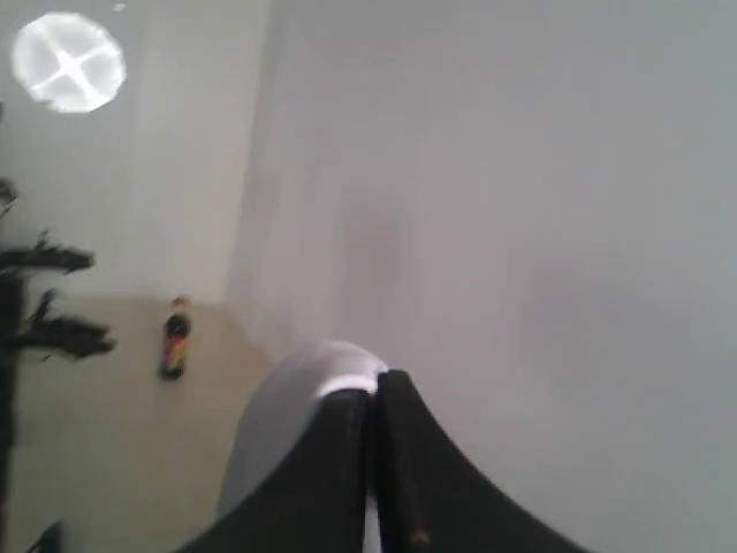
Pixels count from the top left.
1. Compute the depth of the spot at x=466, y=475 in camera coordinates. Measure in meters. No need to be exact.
Around 0.08 m.
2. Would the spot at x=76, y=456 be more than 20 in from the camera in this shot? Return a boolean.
True
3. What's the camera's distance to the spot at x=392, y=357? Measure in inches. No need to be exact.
Around 48 in.
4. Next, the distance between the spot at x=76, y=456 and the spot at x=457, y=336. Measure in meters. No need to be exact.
Around 0.78 m.
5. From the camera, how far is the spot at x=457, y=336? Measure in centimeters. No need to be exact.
Around 104 cm.
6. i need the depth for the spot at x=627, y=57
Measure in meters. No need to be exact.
Around 0.75 m.
